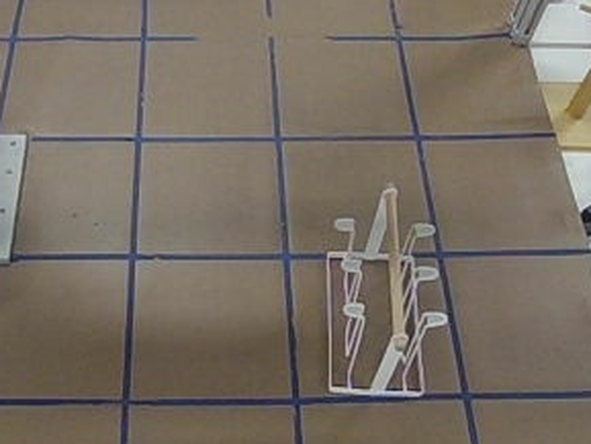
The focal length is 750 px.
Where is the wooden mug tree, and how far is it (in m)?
(585, 113), 1.397 m
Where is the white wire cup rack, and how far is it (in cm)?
(377, 326), 110.9 cm
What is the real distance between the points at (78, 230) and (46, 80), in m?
0.33
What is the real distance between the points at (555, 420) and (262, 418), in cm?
40.3
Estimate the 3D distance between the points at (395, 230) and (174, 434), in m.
0.41
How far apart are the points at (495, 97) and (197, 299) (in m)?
0.67
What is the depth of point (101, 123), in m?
1.31
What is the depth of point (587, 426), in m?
1.04
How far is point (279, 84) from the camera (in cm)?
135.7
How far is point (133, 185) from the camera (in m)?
1.25
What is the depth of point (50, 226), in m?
1.22
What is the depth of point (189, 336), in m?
1.11
